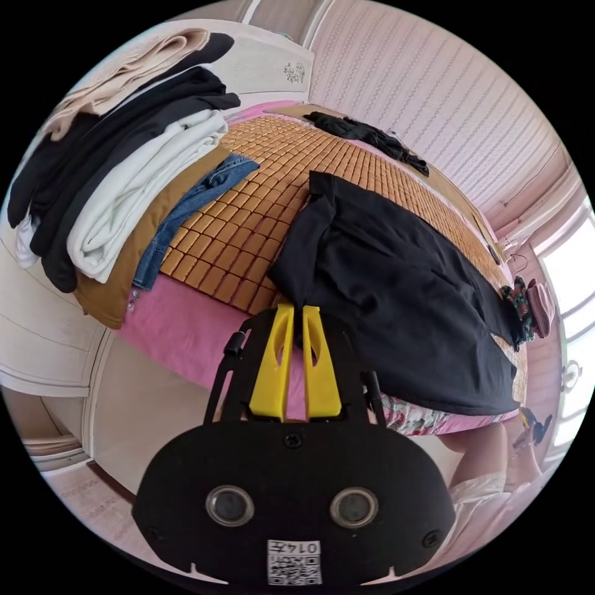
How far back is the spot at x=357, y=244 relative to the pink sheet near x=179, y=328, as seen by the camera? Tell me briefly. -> It's 0.084 m deeper.
